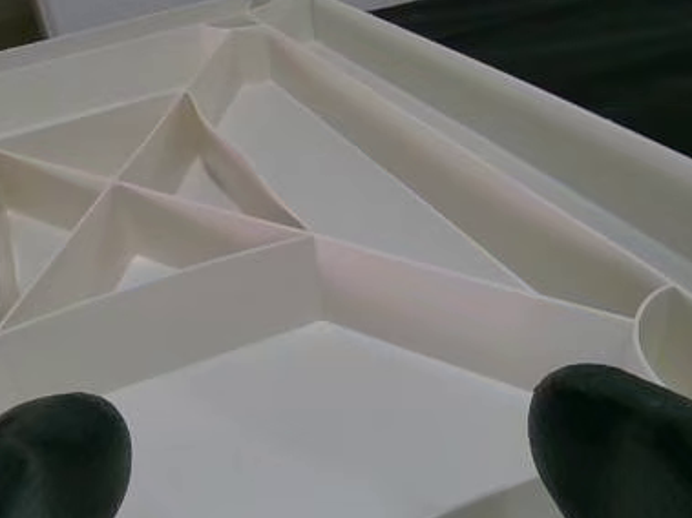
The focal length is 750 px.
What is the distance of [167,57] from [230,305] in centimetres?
24.2

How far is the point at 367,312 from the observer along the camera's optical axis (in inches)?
8.10

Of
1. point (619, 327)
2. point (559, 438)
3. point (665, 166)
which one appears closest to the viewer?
point (559, 438)

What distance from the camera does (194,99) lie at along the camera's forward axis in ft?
1.033

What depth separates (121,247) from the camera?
0.803 ft

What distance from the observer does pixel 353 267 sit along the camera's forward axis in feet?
0.663

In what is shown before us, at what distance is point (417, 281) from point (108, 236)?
0.346 ft

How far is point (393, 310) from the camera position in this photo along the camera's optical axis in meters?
0.201

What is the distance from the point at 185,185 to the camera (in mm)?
298

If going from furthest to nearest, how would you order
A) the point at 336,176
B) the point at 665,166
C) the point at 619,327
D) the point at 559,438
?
the point at 336,176
the point at 665,166
the point at 619,327
the point at 559,438

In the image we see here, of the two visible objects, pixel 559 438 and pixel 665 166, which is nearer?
pixel 559 438

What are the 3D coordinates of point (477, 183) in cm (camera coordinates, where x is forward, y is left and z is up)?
(24.5, -4.1, 2.3)

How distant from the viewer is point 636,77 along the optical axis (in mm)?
381

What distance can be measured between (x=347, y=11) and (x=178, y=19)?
0.320 feet

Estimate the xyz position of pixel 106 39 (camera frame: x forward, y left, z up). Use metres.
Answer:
(0.402, 0.129, 0.119)

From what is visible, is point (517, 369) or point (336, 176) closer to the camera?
point (517, 369)

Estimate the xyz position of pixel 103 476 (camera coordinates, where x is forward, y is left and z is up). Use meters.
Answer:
(0.092, 0.031, -0.028)

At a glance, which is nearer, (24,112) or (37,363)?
(37,363)

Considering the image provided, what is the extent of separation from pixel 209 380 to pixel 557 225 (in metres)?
0.105

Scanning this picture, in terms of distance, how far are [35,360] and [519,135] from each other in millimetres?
189

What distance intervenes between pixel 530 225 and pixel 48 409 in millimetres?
165

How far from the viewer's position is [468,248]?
0.786 ft

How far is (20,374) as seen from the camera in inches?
7.06
